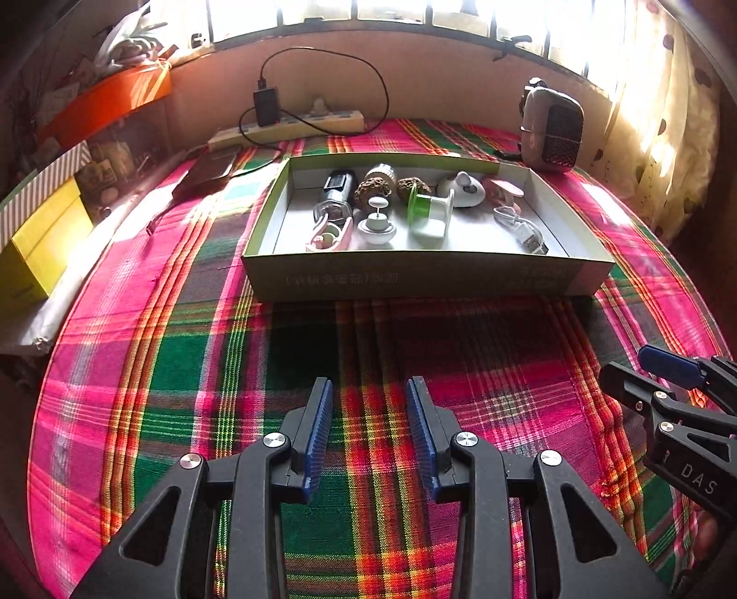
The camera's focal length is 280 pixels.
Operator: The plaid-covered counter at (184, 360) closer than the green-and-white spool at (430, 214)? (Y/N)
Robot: Y
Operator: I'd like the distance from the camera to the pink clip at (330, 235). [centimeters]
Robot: 17.7
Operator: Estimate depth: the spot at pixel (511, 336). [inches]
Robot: 5.9
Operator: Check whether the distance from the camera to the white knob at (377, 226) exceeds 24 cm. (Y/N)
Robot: N
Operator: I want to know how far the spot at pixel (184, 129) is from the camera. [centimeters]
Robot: 40.3
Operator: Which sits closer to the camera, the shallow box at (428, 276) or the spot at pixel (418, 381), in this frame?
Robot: spot at pixel (418, 381)
